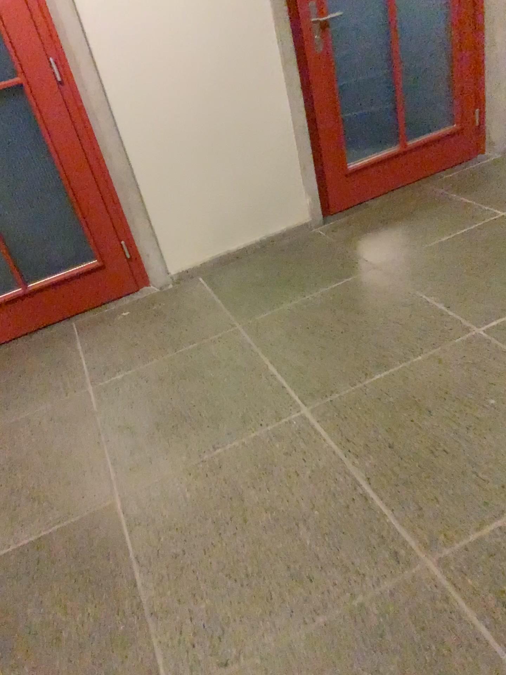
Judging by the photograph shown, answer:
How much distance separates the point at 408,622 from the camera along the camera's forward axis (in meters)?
1.29

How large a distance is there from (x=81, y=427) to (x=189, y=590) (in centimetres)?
90

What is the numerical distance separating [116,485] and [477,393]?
1.22 meters

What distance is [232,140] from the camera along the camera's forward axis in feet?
9.23

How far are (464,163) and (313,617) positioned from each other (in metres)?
2.96

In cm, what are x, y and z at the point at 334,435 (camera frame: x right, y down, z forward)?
(27, 34, 183)

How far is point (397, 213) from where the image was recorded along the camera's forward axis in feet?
10.1

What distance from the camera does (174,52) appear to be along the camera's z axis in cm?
253

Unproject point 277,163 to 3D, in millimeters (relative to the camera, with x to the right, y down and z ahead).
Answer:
(132, -883, 2967)

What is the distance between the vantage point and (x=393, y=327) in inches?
88.3

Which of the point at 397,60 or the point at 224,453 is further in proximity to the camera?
the point at 397,60

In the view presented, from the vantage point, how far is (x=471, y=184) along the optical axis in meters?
3.20

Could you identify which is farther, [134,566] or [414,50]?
[414,50]

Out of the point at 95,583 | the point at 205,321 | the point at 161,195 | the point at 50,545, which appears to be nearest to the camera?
the point at 95,583

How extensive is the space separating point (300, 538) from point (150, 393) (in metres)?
0.95

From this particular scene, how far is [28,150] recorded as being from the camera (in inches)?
101

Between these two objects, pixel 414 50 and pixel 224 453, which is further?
pixel 414 50

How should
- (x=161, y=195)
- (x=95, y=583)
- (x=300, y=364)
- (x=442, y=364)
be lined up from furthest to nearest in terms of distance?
(x=161, y=195), (x=300, y=364), (x=442, y=364), (x=95, y=583)

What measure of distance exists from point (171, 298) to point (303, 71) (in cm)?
134

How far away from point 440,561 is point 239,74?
2283mm

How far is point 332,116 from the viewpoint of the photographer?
3008 millimetres

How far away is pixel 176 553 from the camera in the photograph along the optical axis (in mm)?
1583

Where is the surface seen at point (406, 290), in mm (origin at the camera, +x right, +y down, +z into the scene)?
(672, -175, 2441)
